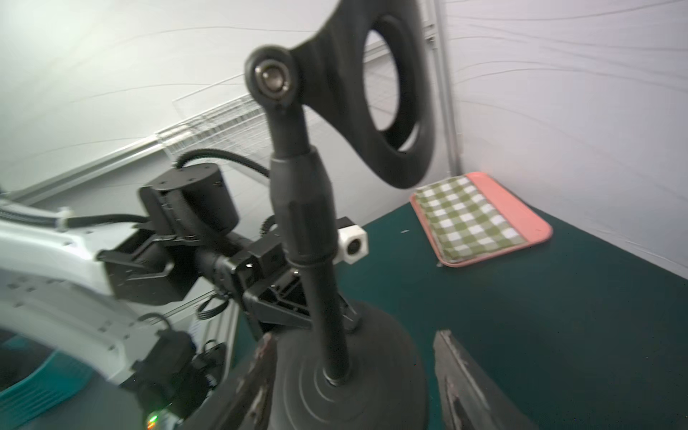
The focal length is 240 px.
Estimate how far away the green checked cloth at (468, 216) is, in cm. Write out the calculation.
Actual size ≈ 15.2 cm
Edge pixels: (432, 233), (492, 205)
Apparent size = √((492 − 432)² + (233 − 205)²) = 66 px
Distance from the camera = focal length × actual size ÷ apparent size = 240 × 15.2 ÷ 66 = 55.3 cm
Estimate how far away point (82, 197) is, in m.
0.535
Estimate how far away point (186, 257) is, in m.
0.254
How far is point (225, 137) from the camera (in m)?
0.569
